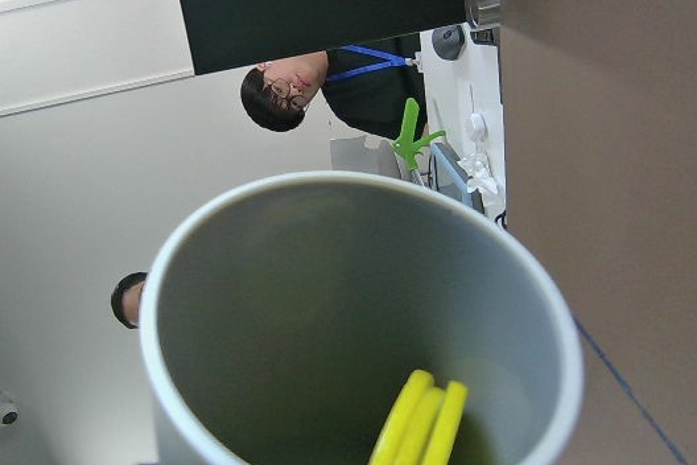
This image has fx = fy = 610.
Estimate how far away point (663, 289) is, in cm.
47.8
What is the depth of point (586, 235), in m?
0.588
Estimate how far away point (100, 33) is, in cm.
259.8
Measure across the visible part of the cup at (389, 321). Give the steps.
Physical span ≈ 8.6 cm
Edges: (141, 321), (572, 321)
Span in the image = 572 - 141 = 431 px
